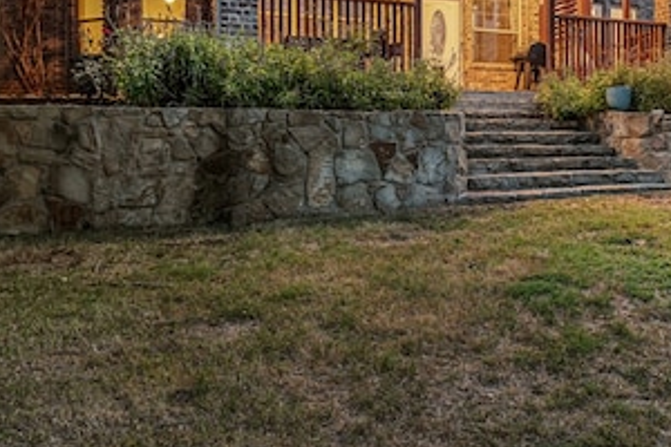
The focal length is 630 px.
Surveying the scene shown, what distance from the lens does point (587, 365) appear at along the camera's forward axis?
7.99 feet

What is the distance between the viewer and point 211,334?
301cm

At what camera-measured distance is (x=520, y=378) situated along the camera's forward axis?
239 cm

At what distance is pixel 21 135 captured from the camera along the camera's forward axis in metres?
5.13

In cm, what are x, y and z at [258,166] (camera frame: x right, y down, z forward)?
(-57, -47, 526)

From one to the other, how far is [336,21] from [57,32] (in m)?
6.67

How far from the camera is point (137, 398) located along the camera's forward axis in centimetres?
246

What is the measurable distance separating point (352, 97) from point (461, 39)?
742 centimetres

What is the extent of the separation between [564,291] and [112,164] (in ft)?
11.6

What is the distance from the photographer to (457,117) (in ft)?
18.4

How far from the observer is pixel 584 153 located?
21.3 ft

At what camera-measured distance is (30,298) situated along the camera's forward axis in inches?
142

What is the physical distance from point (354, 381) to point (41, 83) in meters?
11.7

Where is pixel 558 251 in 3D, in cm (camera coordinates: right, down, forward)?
(141, 19, 385)

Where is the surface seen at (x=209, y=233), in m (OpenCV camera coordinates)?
(-0.85, 0.05, 4.91)

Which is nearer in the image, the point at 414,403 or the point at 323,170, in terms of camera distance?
the point at 414,403

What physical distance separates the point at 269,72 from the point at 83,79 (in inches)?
130

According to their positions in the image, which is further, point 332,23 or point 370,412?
point 332,23

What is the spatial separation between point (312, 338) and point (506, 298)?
0.99 metres

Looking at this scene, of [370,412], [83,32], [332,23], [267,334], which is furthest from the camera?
[83,32]

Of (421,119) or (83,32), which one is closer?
(421,119)

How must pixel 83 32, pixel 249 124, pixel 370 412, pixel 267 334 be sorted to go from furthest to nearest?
pixel 83 32, pixel 249 124, pixel 267 334, pixel 370 412

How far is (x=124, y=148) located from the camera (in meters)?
5.20
